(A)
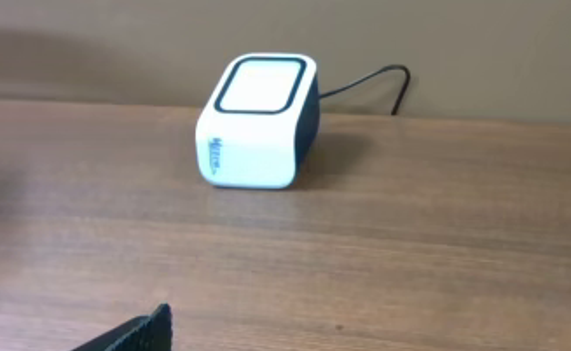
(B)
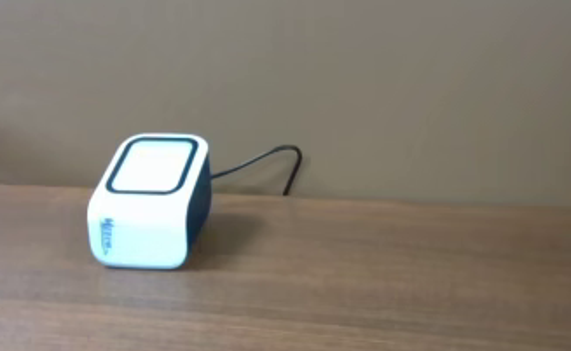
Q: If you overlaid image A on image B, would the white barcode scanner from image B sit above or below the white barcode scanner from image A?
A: below
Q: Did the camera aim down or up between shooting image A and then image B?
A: up
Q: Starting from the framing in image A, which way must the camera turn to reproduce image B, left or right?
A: right
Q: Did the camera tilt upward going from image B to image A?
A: no
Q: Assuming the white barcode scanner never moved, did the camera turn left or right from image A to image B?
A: right
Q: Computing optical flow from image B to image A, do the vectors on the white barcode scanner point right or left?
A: right
